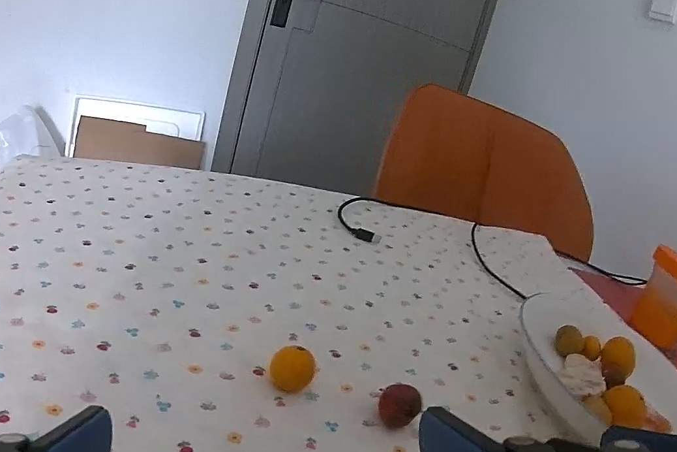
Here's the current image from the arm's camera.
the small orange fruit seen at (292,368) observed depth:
26.0 cm
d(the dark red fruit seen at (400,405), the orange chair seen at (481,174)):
67.5 cm
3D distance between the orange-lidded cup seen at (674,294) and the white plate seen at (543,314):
26.8 cm
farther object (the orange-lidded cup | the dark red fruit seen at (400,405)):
The orange-lidded cup
